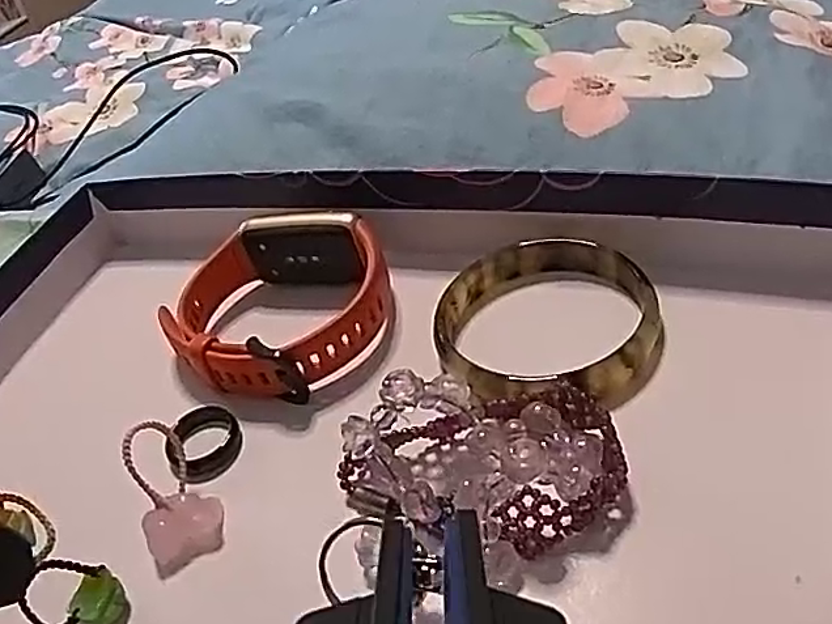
**Question:** Which of the image's two halves, right or left, should you print if you want the orange watch out of the print?
Options: right | left
**Answer:** right

**Question:** Is the right half of the image free of the part of the tray located at (782, 588)?
Options: no | yes
**Answer:** no

**Question:** Reading the picture as a north-up map, is the pink charm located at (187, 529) further north than the orange watch?
Options: no | yes
**Answer:** no

**Question:** The pink charm lands on which side, right or left, if the image is flipped top-to-bottom?
Options: right | left
**Answer:** left

